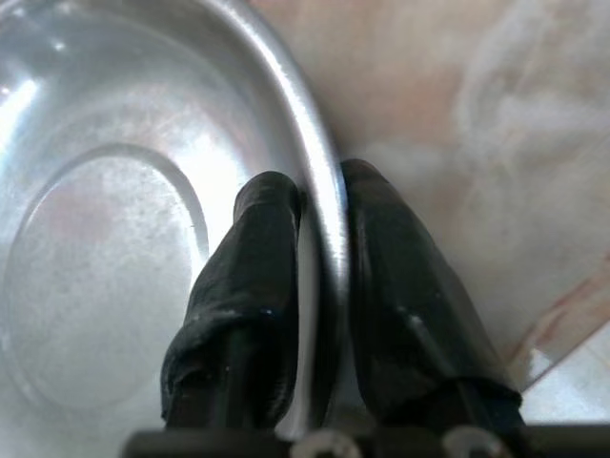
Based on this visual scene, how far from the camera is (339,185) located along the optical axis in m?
0.075

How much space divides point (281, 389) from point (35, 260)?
0.387ft

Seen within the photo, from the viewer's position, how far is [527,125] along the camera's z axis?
0.088m

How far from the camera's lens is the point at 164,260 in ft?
0.388

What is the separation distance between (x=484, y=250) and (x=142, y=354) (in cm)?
10.0

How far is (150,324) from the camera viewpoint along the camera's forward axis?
4.55 inches

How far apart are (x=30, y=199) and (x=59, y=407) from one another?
0.074 m

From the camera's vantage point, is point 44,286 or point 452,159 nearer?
point 452,159

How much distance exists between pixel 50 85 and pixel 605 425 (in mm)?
178

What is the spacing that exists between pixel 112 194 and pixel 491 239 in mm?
121

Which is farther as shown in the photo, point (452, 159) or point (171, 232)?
point (171, 232)

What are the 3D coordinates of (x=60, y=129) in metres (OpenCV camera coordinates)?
(-0.091, -0.035, 0.142)

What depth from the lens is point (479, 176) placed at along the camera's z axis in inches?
3.54

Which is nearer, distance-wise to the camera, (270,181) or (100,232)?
(270,181)

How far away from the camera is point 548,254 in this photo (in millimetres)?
81

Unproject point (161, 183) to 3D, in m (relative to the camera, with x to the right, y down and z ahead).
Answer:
(-0.048, -0.013, 0.128)

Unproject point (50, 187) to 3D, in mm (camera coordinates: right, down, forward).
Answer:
(-94, -13, 141)

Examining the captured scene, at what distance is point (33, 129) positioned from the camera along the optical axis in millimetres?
143

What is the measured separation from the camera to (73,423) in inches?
4.78

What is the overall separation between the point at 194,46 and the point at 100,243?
2.85 inches

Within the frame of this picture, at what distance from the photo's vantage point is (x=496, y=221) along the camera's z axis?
3.42 inches
